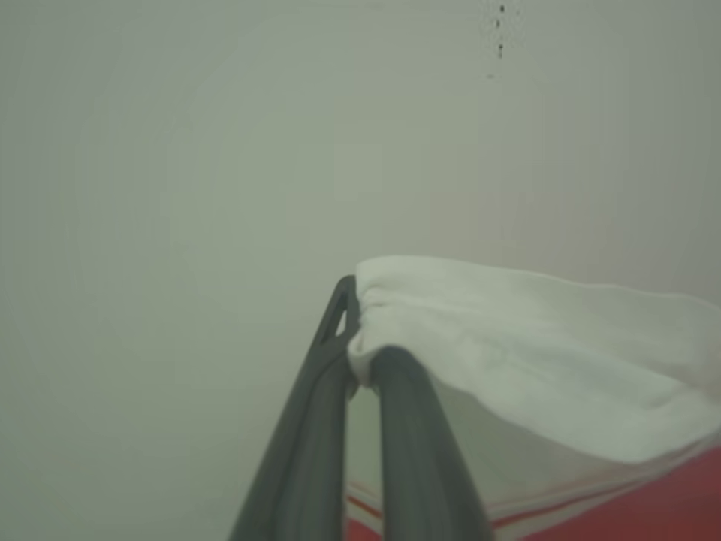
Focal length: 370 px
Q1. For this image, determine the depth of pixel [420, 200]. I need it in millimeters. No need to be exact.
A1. Approx. 281 millimeters.

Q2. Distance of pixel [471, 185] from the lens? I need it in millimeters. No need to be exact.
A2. Approx. 279 millimeters.

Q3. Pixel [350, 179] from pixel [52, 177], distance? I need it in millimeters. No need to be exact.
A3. Approx. 247 millimeters.

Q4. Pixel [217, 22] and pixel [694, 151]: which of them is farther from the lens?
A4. Pixel [217, 22].

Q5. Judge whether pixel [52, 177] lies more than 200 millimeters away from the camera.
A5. Yes.

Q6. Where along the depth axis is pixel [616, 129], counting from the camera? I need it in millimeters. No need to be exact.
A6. Approx. 271 millimeters.

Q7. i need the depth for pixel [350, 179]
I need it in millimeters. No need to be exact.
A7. Approx. 281 millimeters.

